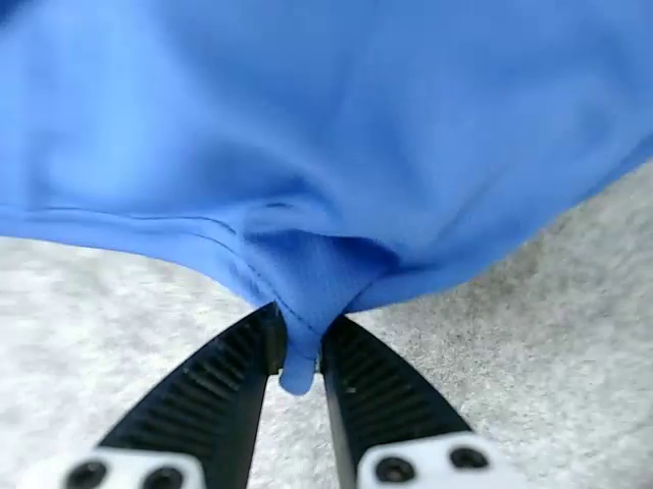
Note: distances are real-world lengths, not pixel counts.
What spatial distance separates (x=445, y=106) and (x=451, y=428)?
3.39 inches

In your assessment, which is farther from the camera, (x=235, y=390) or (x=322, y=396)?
(x=322, y=396)

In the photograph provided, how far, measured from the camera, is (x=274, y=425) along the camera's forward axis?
18.9 centimetres

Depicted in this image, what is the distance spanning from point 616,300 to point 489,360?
49mm

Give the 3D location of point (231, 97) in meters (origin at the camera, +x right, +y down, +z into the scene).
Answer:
(-0.023, -0.040, 0.130)

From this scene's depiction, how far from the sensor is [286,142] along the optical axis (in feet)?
0.435

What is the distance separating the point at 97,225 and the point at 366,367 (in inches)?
3.88

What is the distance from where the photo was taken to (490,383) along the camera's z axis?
17.8 centimetres

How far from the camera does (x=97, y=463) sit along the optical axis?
73mm

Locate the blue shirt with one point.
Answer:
(327, 153)

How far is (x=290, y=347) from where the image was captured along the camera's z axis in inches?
4.95

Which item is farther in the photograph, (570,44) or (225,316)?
(225,316)

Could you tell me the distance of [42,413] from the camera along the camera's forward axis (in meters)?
0.190

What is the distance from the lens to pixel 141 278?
0.167 metres

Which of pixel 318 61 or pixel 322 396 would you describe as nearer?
pixel 318 61

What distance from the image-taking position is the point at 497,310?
0.168 meters

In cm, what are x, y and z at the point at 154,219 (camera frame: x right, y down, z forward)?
(-5.0, -0.6, 14.6)
